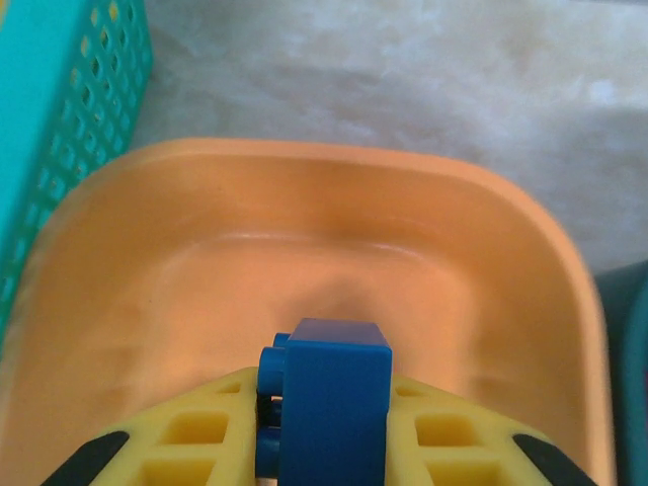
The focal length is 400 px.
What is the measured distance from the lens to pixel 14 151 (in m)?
0.077

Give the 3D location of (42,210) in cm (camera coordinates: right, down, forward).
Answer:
(-7.8, -1.0, 11.2)

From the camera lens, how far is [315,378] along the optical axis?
0.233ft

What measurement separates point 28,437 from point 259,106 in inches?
6.15

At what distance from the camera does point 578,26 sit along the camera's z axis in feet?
0.660

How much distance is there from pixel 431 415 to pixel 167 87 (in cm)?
19.0

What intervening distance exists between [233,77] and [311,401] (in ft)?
0.564

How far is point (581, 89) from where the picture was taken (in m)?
0.195

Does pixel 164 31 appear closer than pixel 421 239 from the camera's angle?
No

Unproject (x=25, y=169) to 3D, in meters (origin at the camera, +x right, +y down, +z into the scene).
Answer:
(-0.058, -0.015, 0.078)

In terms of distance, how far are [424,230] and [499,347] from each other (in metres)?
0.052

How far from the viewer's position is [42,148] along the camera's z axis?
81 millimetres

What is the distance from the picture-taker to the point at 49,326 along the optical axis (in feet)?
0.372

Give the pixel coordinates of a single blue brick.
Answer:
(334, 404)

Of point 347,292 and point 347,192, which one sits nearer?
point 347,192

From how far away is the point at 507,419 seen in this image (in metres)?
0.068

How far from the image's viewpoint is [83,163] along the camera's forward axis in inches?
5.38

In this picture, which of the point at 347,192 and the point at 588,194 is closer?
the point at 347,192
